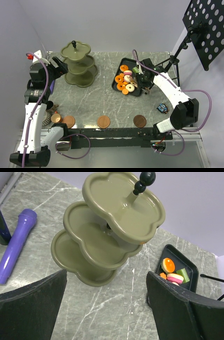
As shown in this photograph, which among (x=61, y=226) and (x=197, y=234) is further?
(x=197, y=234)

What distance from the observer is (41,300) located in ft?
0.32

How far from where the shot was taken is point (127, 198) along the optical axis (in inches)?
11.90

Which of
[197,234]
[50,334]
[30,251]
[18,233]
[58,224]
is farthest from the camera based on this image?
[197,234]

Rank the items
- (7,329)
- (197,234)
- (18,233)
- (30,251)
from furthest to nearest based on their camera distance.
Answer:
1. (197,234)
2. (30,251)
3. (18,233)
4. (7,329)

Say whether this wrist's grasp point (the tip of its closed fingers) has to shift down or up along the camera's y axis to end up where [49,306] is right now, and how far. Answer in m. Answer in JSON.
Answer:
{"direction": "down", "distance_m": 0.022}

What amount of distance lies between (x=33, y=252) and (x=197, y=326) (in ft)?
1.52

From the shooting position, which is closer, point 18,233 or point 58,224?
point 18,233

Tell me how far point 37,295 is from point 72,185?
1.966ft

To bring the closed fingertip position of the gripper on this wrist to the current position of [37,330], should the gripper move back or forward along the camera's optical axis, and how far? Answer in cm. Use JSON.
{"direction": "back", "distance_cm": 5.8}

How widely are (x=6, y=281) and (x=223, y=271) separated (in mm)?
1079

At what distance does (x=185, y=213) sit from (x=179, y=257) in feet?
0.72

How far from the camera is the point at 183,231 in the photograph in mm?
745

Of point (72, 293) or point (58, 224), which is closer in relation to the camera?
point (72, 293)

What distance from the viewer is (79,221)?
365mm

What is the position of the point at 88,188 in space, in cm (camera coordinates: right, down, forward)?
(-4.3, -12.9, 25.4)

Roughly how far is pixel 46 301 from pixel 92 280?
37.0 cm

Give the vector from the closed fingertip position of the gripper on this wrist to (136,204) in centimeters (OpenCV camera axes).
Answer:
(6.4, -14.1, 16.9)

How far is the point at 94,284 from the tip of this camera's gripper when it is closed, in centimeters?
33.0

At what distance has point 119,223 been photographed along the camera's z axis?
25.8cm

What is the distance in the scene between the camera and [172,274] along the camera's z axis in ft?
1.96

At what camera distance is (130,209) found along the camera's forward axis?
0.30 m

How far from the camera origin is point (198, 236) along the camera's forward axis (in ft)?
2.50

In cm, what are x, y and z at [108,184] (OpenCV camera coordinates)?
(-0.6, -15.7, 29.8)

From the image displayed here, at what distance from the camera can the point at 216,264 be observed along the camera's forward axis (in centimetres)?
85.5

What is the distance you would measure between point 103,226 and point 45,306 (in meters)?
0.32

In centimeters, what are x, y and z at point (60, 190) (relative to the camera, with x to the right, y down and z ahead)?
(-20.4, -26.7, 54.6)
